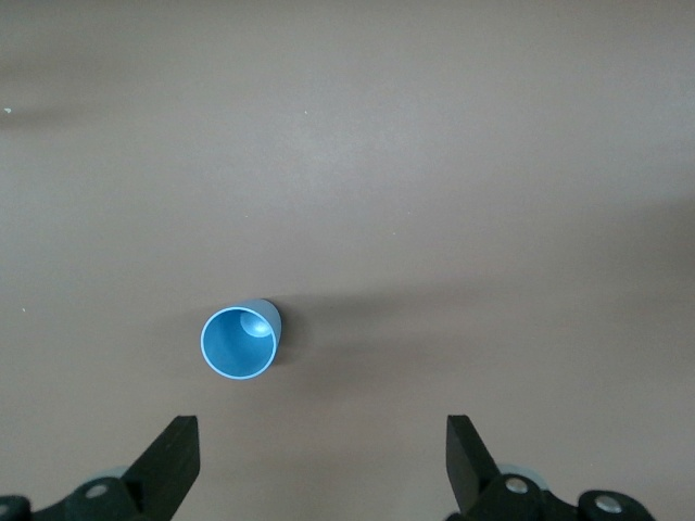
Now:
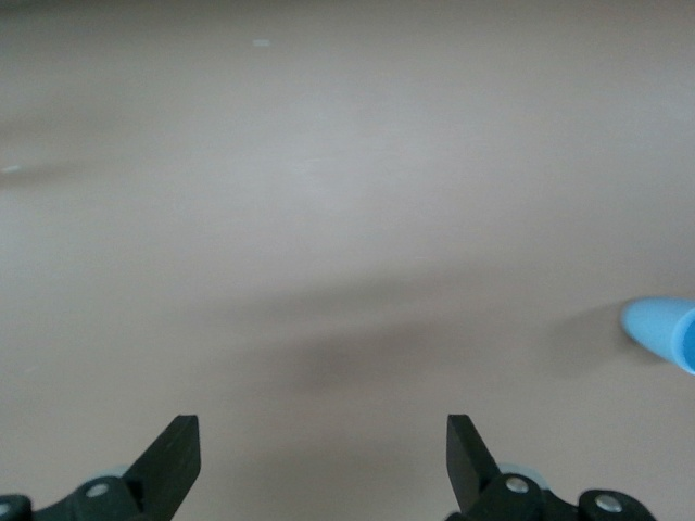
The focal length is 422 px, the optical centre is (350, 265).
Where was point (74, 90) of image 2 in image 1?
[72, 32]
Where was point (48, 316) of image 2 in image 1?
[41, 257]
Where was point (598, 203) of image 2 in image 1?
[586, 164]
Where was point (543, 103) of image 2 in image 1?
[535, 62]
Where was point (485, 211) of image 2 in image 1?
[475, 167]
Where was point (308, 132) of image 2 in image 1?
[303, 83]
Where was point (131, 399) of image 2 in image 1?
[121, 343]
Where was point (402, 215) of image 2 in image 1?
[392, 169]
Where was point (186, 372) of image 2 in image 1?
[175, 318]
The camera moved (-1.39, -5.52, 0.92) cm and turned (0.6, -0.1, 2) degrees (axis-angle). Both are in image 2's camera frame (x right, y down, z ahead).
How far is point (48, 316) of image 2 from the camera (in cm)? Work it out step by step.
Match in image 1: (41, 257)
Lens distortion: small
With the camera's turn undone = (41, 257) rotated by (-0.6, 0.1, -2) degrees = (42, 272)
Parallax in y = 272 - 316 = -44 px
Pixels from centre = 272 - 265 = 7 px
Depth = (focal length * move down - pixels from centre * move ahead) / parallax = (422 * (-5.52) - 7 * 0.92) / (-44) = (-2329.44 - 6.44) / (-44) = -2335.88 / (-44) = 53.1 cm
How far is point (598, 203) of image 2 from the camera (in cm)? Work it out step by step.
Match in image 1: (586, 164)
Lens distortion: small
With the camera's turn undone = (586, 164) rotated by (-0.6, 0.1, -2) degrees = (583, 160)
Parallax in y = 160 - 203 = -43 px
Pixels from centre = 160 - 265 = -105 px
Depth = (focal length * move down - pixels from centre * move ahead) / parallax = (422 * (-5.52) - (-105) * 0.92) / (-43) = (-2329.44 - (-96.6)) / (-43) = -2232.84 / (-43) = 51.9 cm
